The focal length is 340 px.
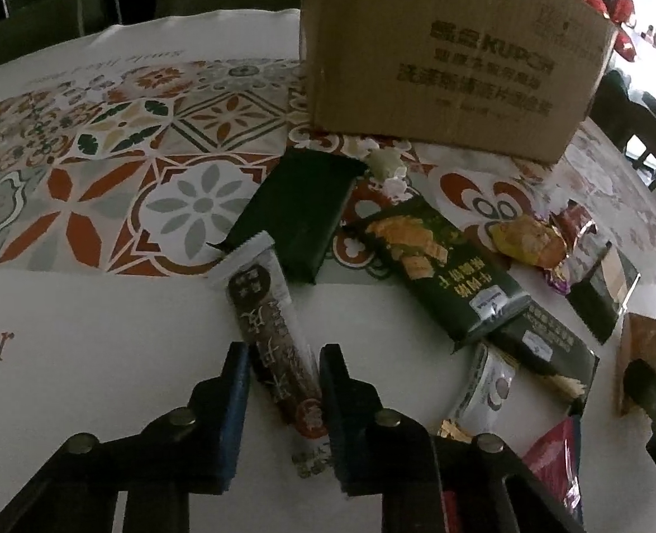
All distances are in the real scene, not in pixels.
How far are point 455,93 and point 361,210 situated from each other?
4.39 inches

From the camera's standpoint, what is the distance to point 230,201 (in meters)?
0.180

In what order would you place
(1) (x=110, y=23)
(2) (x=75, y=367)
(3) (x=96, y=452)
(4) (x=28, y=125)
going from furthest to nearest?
(1) (x=110, y=23)
(4) (x=28, y=125)
(2) (x=75, y=367)
(3) (x=96, y=452)

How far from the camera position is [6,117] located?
0.242 meters

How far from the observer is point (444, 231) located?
165mm

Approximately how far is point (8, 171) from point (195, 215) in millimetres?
199

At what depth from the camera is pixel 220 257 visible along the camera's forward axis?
157 mm

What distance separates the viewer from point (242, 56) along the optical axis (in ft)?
1.052

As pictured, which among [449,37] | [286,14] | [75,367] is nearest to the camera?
[75,367]

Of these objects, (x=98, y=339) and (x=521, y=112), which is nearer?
(x=98, y=339)

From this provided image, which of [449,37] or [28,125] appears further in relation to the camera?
[28,125]

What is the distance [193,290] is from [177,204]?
5.9 cm

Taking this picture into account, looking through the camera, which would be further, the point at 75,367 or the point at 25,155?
the point at 25,155

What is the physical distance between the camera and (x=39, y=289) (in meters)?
0.131

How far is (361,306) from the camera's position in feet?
0.495

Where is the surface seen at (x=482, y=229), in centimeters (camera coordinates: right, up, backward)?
(9.3, 2.2, -19.1)

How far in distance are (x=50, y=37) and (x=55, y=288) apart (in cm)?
74.4

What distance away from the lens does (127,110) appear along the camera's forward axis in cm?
23.8

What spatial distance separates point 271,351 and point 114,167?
6.68 inches

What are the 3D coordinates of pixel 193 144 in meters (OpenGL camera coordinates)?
(-0.090, 0.084, -0.210)

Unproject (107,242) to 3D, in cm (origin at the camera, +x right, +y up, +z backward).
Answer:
(-11.6, 1.3, -15.4)

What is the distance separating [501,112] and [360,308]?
0.186 m

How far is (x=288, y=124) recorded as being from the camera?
9.21 inches
